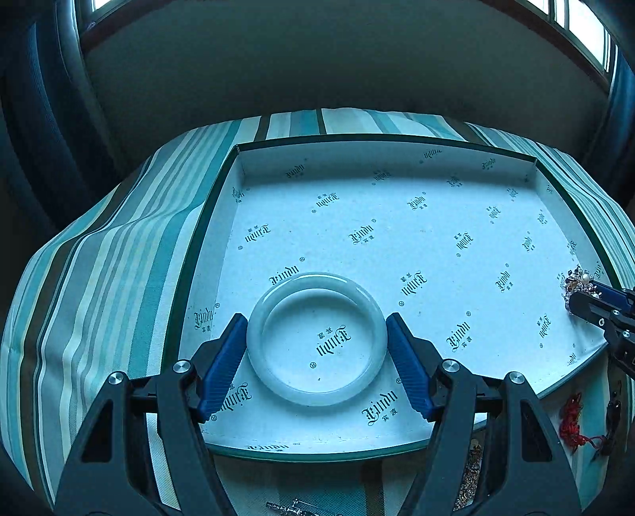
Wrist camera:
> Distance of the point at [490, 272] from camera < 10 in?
Yes.
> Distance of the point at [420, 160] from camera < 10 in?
Yes.
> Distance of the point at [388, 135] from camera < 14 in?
Yes.
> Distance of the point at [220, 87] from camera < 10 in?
No.
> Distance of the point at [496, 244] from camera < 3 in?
No.
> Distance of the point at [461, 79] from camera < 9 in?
No.
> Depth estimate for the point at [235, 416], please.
3.8 in.
